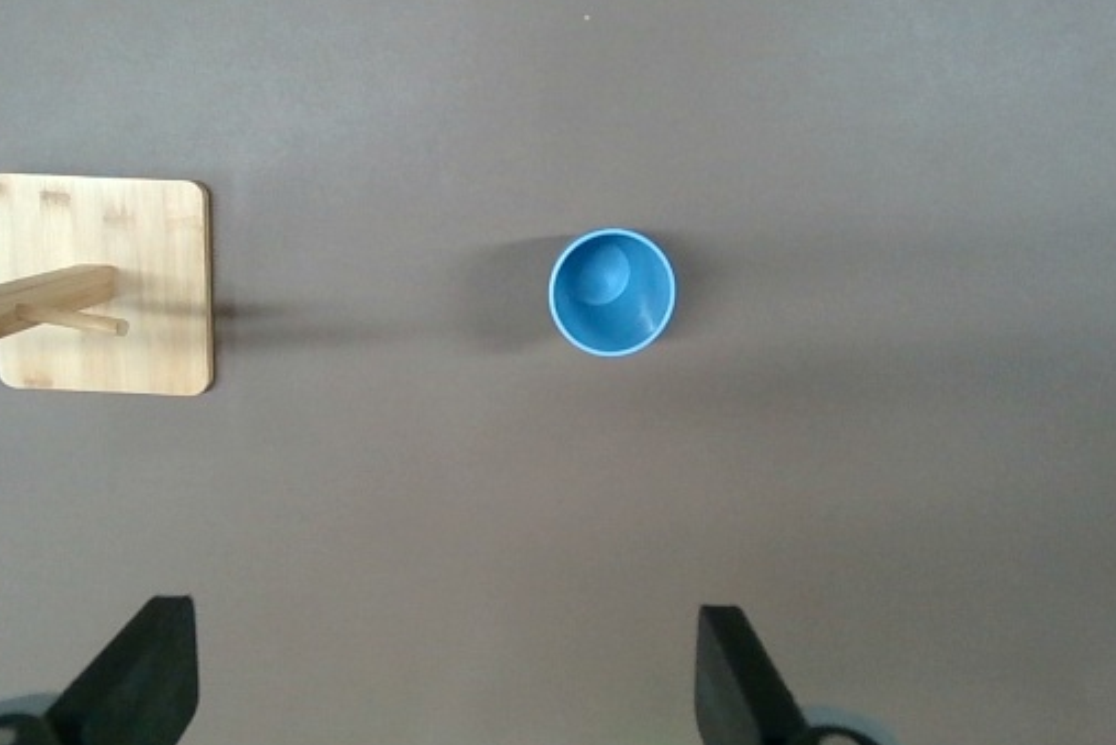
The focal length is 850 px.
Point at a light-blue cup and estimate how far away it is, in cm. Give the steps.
Position in the image: (614, 282)
Opposite edges: (550, 292), (675, 292)
Size in pixels = 675 − 550 = 125 px
True size ≈ 8.9 cm
Distance = focal length × true size ÷ size in pixels = 850 × 8.9 ÷ 125 = 60.5 cm
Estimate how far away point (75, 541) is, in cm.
67.5
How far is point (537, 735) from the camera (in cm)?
70.4
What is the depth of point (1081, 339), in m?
0.637
